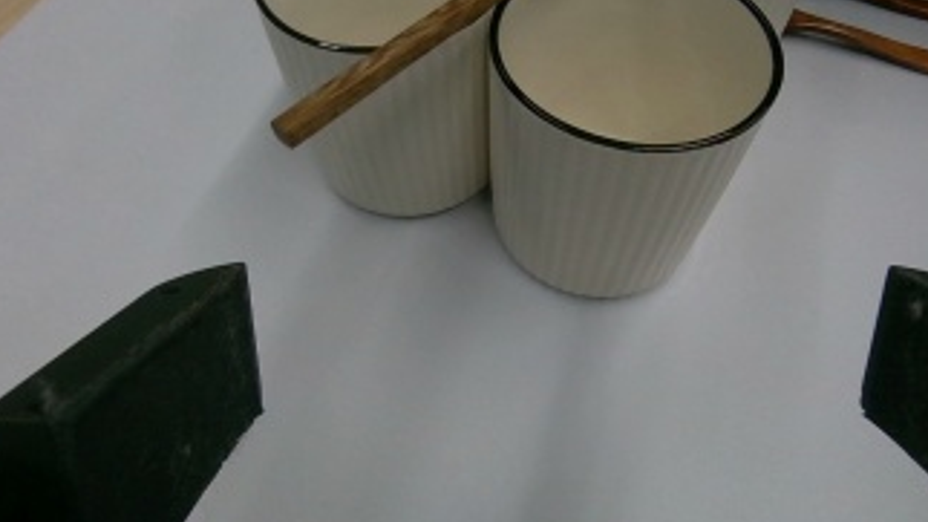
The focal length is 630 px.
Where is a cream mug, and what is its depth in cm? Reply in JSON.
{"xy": [638, 62], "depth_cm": 24.2}
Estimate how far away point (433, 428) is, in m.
0.223
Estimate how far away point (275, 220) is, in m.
0.267
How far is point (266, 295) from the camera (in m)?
0.249
